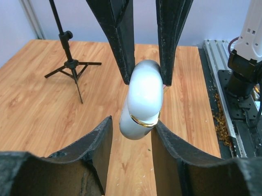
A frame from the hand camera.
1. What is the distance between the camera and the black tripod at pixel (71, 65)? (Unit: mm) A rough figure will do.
517 millimeters, roughly.
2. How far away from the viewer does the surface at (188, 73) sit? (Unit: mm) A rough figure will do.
About 578 millimeters from the camera.
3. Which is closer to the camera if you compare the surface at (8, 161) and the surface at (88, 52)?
Looks like the surface at (8, 161).
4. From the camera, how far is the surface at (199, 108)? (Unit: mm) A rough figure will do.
Close to 471 millimeters.
